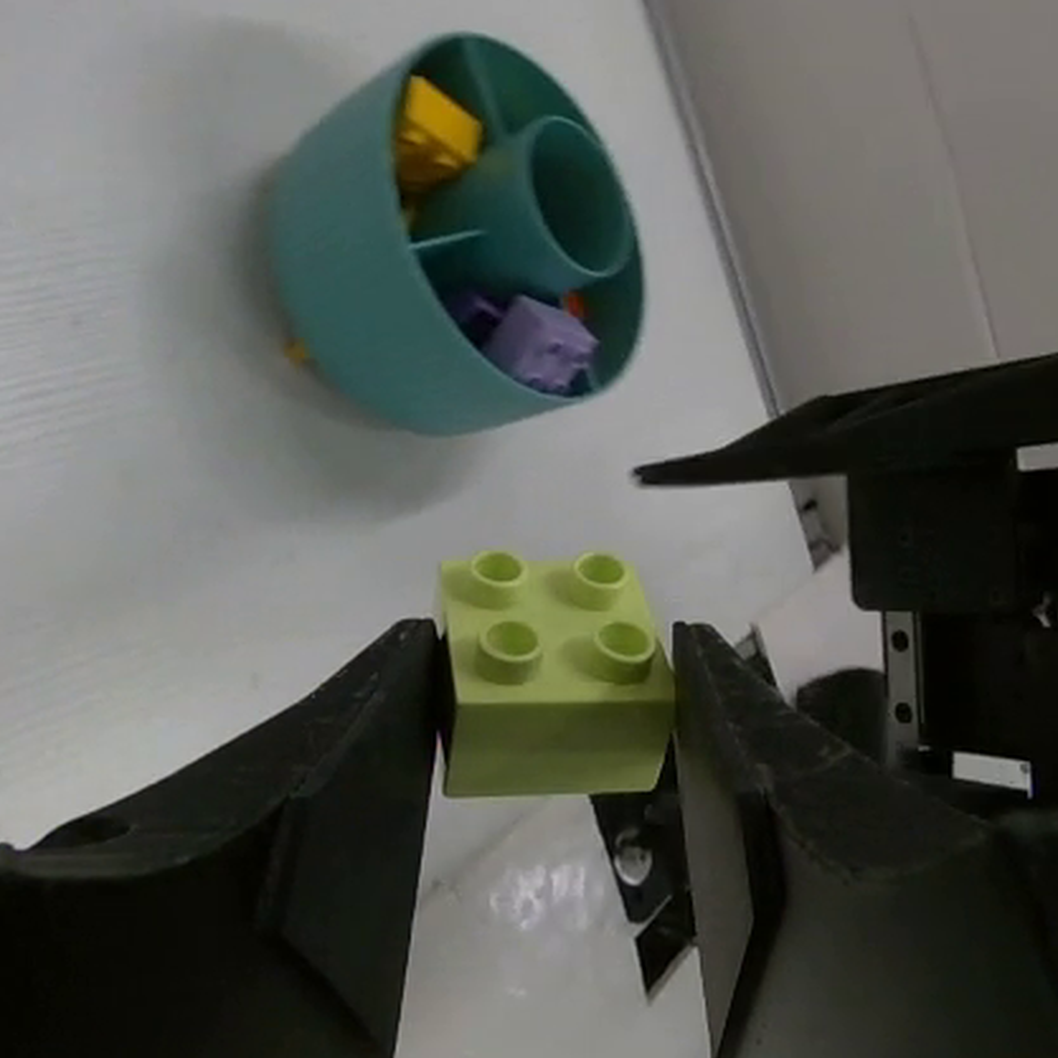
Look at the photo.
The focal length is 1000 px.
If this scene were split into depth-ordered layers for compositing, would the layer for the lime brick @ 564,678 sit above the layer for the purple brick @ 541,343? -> Yes.
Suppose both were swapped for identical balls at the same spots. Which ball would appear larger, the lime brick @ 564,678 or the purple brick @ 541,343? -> The lime brick.
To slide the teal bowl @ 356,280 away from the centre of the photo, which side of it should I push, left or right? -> Right.
